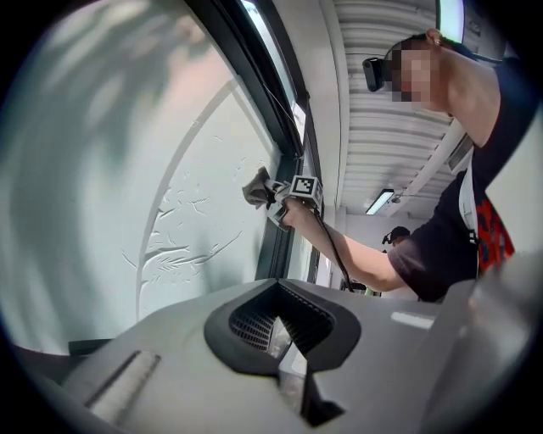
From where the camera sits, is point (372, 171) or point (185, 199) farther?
point (372, 171)

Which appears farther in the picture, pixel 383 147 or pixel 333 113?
pixel 383 147

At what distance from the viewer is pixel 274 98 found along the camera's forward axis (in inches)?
13.39

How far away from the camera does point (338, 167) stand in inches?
72.25

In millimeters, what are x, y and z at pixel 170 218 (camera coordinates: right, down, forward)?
(-188, 6, 198)

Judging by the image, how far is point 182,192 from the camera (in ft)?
0.716

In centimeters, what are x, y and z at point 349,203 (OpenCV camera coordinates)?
(207.5, -30.6, 314.1)

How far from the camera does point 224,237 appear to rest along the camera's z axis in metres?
0.330

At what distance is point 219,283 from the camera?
312 millimetres

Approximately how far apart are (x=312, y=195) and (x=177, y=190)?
30.6cm

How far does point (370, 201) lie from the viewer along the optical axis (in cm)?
278.9

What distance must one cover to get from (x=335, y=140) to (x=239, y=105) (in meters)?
1.507

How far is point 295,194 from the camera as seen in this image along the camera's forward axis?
0.340 metres

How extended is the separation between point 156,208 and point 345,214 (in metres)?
3.870

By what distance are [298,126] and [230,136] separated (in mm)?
645

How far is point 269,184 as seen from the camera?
415 millimetres

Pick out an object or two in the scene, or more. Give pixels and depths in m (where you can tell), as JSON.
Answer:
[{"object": "glass", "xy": [111, 187]}, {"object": "cloth", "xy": [256, 189], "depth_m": 0.412}]

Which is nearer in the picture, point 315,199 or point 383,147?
point 315,199
